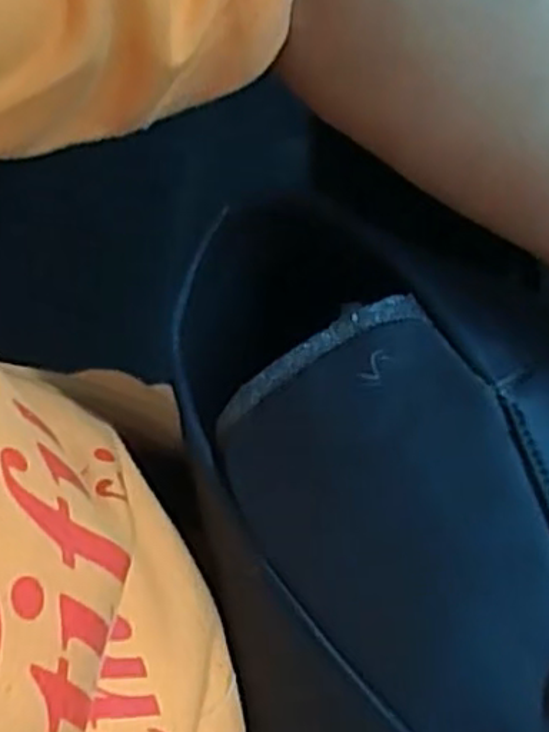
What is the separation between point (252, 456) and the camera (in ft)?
0.899

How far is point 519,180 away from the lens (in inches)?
9.08

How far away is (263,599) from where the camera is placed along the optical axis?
274mm

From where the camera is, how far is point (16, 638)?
189 mm

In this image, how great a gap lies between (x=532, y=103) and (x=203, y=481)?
0.155 meters

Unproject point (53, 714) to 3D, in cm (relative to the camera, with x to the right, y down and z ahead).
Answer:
(-4.8, 7.9, 19.6)

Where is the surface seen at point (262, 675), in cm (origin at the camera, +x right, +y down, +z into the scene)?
(-0.3, 10.2, 27.7)

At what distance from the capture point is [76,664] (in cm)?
20.5

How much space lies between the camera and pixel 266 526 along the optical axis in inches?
10.67

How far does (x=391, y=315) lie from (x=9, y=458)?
0.374ft

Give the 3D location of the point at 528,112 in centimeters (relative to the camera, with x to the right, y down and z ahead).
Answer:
(6.6, -6.5, 21.9)

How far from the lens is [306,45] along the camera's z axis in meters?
0.246

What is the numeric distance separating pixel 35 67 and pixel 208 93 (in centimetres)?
6.5

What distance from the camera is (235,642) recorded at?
283 mm

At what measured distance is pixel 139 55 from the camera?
0.736 feet
